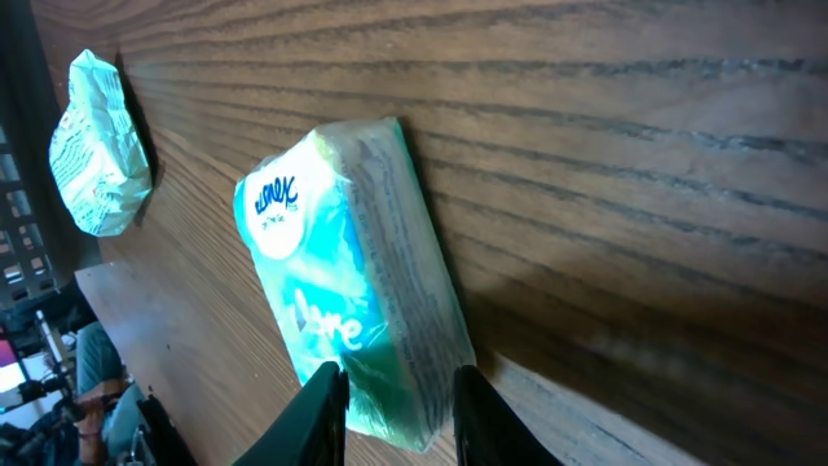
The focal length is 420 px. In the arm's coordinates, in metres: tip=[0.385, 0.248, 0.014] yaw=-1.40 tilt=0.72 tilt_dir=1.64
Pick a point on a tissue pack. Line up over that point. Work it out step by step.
Tissue pack: at (349, 293)
Where the gripper would land: (409, 385)
Gap right in the picture ≈ -0.012 m
Gap up in the picture ≈ 0.021 m
Picture right, in the arm's axes = (cos(yaw), sin(yaw)) = (cos(-1.40), sin(-1.40)) = (0.170, -0.985)
Picture up, in the arm's axes = (-sin(yaw), cos(yaw)) = (0.985, 0.170)
Move = gap right · picture right + gap up · picture up = -0.012 · (0.170, -0.985) + 0.021 · (0.985, 0.170) = (0.019, 0.015) m
Target = tip + move = (0.385, 0.248) + (0.019, 0.015) = (0.404, 0.263) m
Length of the move = √(0.019² + 0.015²) = 0.024 m
Lined up before the move (within 0.02 m)? 0.024 ≥ 0.02, so no
